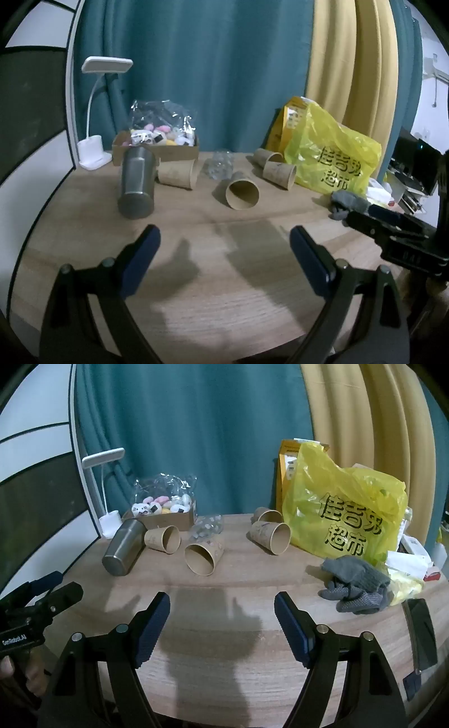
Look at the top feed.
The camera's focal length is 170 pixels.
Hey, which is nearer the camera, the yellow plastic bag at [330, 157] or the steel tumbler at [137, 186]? the steel tumbler
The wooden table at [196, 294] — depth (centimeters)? 19.7 cm
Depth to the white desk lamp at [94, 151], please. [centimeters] 40.7 cm
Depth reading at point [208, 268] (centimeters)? 23.7 cm
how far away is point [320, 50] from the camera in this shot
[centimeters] 45.9 cm
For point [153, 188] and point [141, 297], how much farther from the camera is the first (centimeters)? 13.7 cm
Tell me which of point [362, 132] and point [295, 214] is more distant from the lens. point [362, 132]
